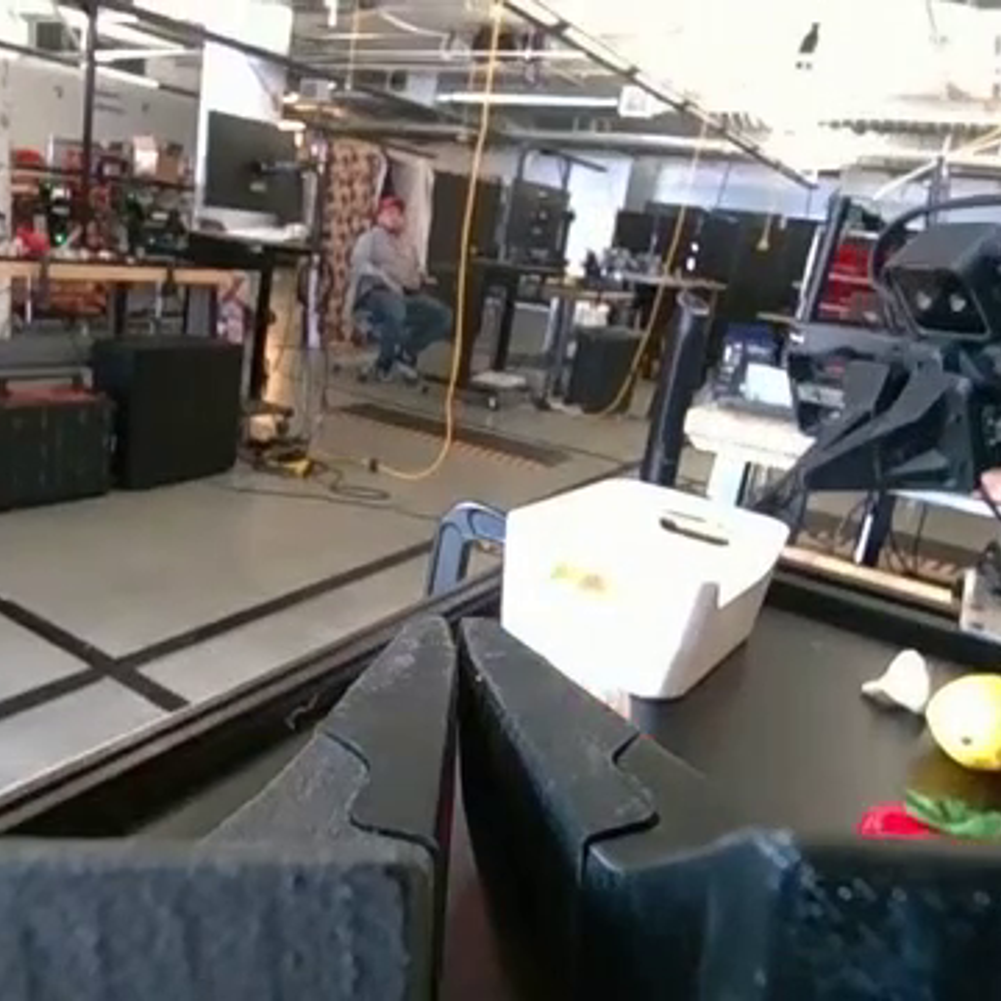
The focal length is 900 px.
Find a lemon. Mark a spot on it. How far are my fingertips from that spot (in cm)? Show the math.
Where the fingertips would meet: pixel (461, 665), depth ≈ 11.0 cm
Lemon: pixel (980, 713), depth ≈ 49.4 cm
Forward = object depth - fingertip depth = 49.4 - 11.0 = 38.4 cm
Right of the fingertips ≈ 32.3 cm
Down from the fingertips ≈ 9.5 cm
Total distance = √(forward² + right² + down²) = √(38.4² + 32.3² + 9.5²) = 51.1 cm
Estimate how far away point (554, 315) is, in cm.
543.8
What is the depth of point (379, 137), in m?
5.206
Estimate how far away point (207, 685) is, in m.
2.238
